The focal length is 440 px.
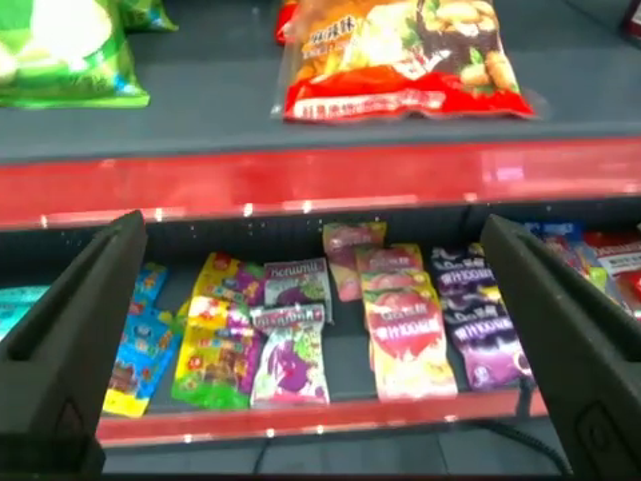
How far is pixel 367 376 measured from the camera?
0.628m

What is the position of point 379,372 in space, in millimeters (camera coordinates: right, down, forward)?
(82, 185, 624)

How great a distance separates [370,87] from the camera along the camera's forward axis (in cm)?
31.2

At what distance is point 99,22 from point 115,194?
0.432 feet

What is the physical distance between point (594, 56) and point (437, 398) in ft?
1.441

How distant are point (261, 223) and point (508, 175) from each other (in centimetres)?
48.0

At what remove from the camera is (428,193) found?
31.1 centimetres

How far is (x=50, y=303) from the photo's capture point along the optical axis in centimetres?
8.3

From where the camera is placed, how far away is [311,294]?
27.59 inches

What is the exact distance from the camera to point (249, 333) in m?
0.645

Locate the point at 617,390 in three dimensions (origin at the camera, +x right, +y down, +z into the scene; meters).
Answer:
(0.050, 0.025, 0.078)

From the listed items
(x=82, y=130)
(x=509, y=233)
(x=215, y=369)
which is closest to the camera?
(x=509, y=233)

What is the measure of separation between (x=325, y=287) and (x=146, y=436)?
1.102ft

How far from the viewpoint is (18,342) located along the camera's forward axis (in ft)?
0.246

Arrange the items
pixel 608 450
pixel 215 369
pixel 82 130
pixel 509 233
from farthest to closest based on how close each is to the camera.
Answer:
1. pixel 215 369
2. pixel 82 130
3. pixel 509 233
4. pixel 608 450

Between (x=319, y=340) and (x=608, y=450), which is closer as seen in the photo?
(x=608, y=450)

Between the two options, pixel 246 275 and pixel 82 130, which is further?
pixel 246 275

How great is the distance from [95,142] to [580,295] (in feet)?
0.961

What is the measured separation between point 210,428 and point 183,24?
0.495 metres

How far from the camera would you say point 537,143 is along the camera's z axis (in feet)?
1.037

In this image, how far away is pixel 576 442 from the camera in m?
0.089

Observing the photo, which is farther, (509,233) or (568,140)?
(568,140)

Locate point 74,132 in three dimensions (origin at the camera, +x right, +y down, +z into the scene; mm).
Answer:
(-173, -75, 297)
